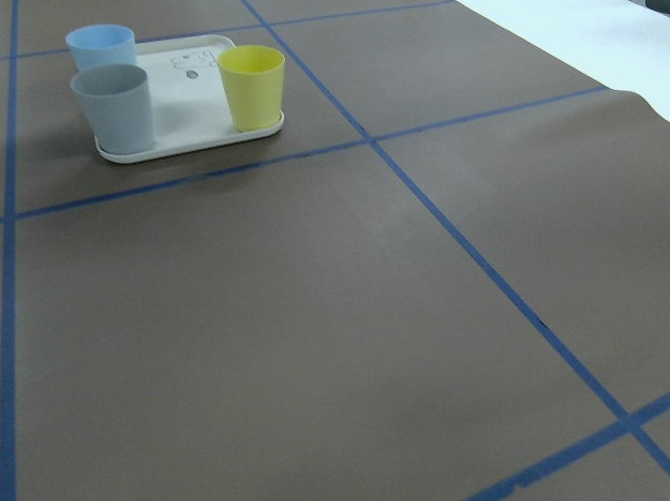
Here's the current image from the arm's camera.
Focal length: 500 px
1. Estimate depth: the spot at <429, 293>. Report lengths in cm.
43.2 centimetres
2. Camera distance of the spot at <53, 206>? Report lengths in cm.
50.1 centimetres
3. From the camera's point of view, is the spot at <280, 212> or the spot at <104, 370> farther away?
the spot at <280, 212>
4. Report the depth value at the spot at <642, 109>. Report lengths in cm.
68.7 centimetres
5. How much extra depth does the spot at <276, 202> have over the spot at <633, 453>? Report lengths in cm.
18.2 centimetres
